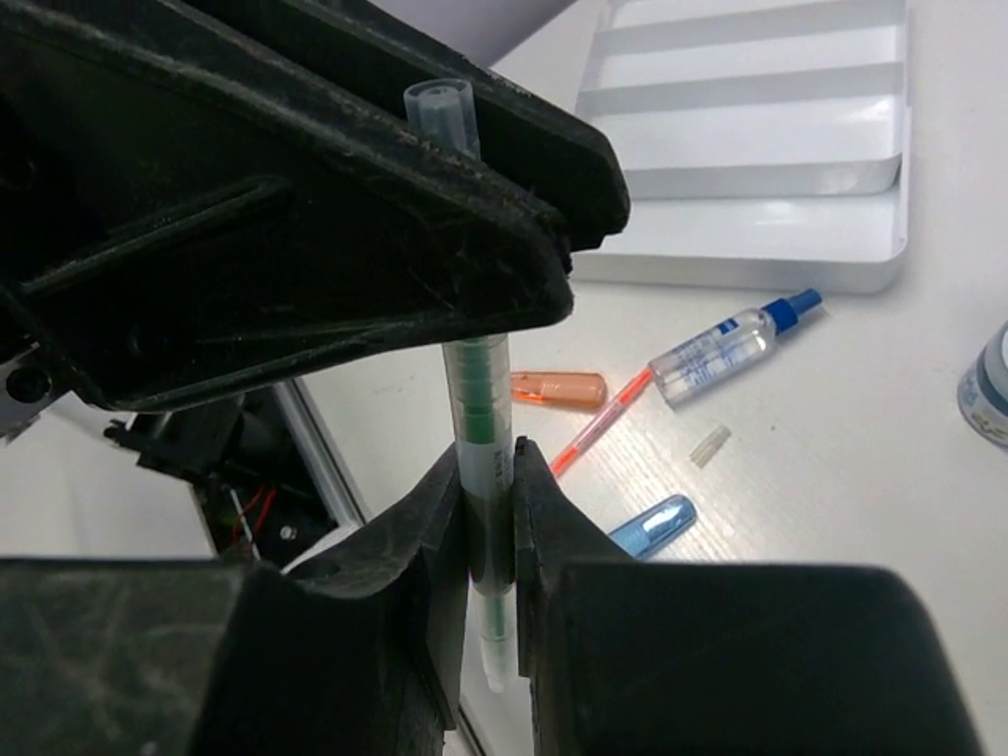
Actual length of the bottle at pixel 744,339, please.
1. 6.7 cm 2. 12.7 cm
2

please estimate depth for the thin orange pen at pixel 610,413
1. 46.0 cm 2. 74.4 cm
1

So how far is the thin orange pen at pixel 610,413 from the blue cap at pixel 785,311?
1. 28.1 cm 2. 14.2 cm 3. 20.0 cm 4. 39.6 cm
2

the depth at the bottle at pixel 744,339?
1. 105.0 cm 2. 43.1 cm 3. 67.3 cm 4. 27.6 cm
2

